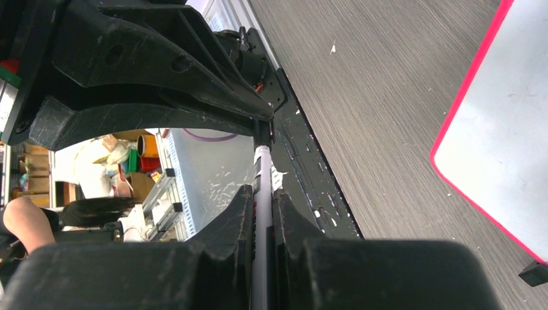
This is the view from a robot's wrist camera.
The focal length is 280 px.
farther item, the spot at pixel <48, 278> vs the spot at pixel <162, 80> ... the spot at pixel <162, 80>
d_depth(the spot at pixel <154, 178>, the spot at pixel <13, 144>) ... 2870 millimeters
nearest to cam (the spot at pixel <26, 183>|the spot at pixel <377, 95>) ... the spot at pixel <377, 95>
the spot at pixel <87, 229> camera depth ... 968 millimeters
